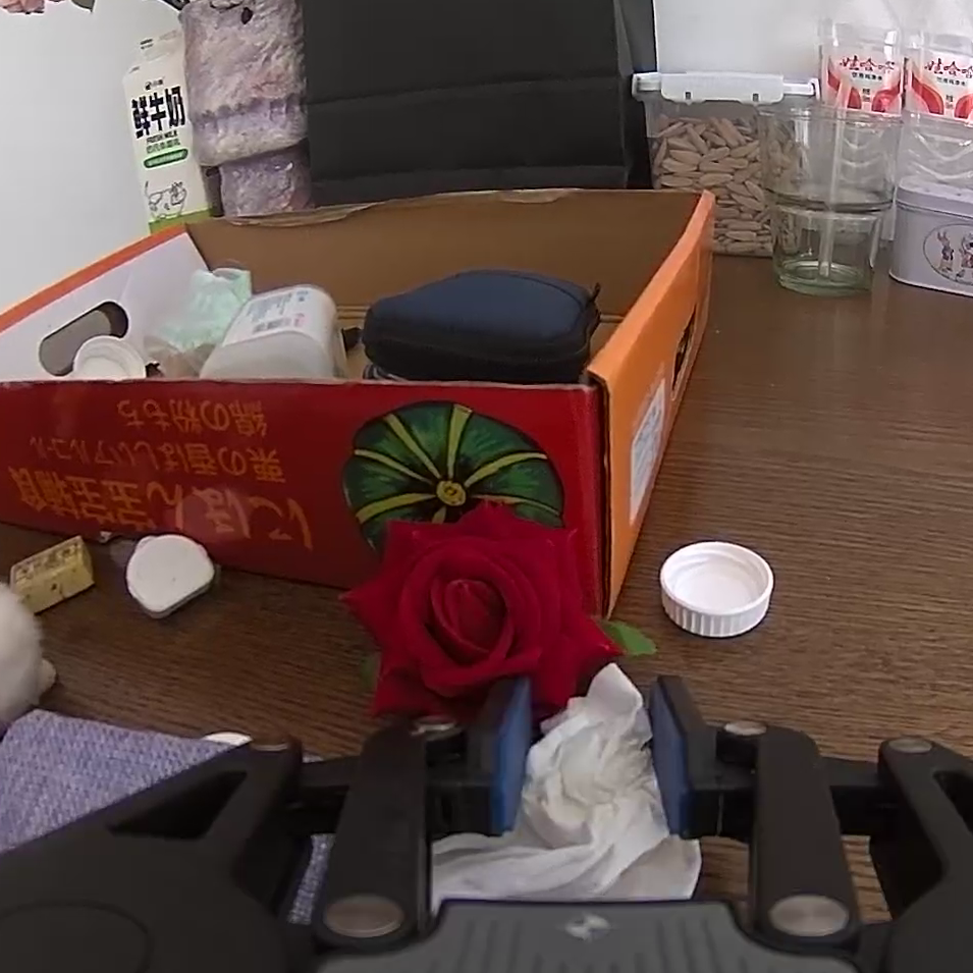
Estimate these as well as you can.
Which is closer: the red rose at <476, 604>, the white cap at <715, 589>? the red rose
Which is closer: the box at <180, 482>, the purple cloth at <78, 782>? the purple cloth
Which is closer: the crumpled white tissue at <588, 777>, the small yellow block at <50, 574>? the crumpled white tissue
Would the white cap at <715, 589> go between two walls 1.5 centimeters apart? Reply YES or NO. NO
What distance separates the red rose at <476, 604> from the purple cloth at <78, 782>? 10.7 centimeters
